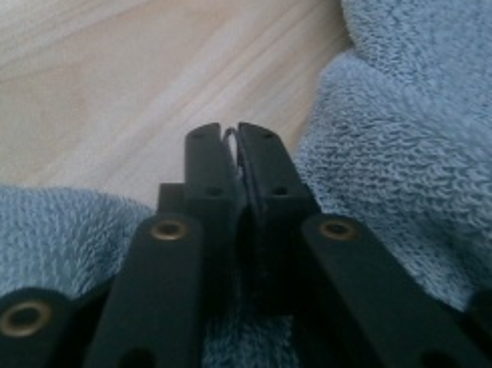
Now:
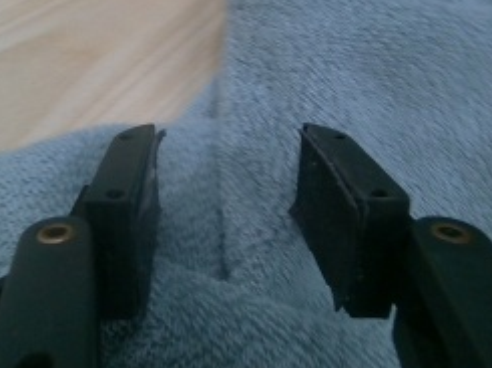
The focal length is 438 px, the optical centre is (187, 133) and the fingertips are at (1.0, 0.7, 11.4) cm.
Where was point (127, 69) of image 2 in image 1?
[256, 34]
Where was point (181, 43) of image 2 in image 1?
[307, 11]
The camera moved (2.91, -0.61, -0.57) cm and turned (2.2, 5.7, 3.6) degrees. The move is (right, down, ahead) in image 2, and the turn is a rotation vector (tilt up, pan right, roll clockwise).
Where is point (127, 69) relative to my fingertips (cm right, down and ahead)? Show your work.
Same point in image 1: (256, 34)
Lens distortion: small
Without the rotation = (256, 34) rotated by (-2.2, -5.7, -3.6) degrees = (206, 50)
Disparity in x = 206 - 127 = 79 px
Pixels from centre = 206 - 187 = 19 px
Depth = (focal length * move right - pixels from centre * move ahead) / disparity = (438 * 2.91 - 19 * (-0.57)) / 79 = (1274.58 - (-10.83)) / 79 = 1285.41 / 79 = 16.3 cm
Right of the camera = (x - centre x) * depth / focal length = (127 - 187) * 16.3 / 438 = -2.2 cm
Down from the camera = (y - centre y) * depth / focal length = (69 - 133) * 16.3 / 438 = -2.4 cm
From the fingertips = (right, down, depth) - fingertips = (-2.2, -2.4, 16.3) - (1.0, 0.7, 11.4) = (-3.2, -3.1, 4.9) cm
Is that point where the fingertips would close? no
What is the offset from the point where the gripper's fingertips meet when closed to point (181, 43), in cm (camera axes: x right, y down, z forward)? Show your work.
Same point in image 1: (307, 11)
Lens distortion: small
Without the rotation = (307, 11) rotated by (-2.2, -5.7, -3.6) degrees = (253, 26)
Disparity in x = 253 - 181 = 72 px
Pixels from centre = 253 - 187 = 66 px
Depth = (focal length * move right - pixels from centre * move ahead) / disparity = (438 * 2.91 - 66 * (-0.57)) / 72 = (1274.58 - (-37.62)) / 72 = 1312.2 / 72 = 18.2 cm
Right of the camera = (x - centre x) * depth / focal length = (181 - 187) * 18.2 / 438 = -0.2 cm
Down from the camera = (y - centre y) * depth / focal length = (43 - 133) * 18.2 / 438 = -3.7 cm
From the fingertips = (right, down, depth) - fingertips = (-0.2, -3.7, 18.2) - (1.0, 0.7, 11.4) = (-1.2, -4.4, 6.8) cm
Is that point where the fingertips would close? no
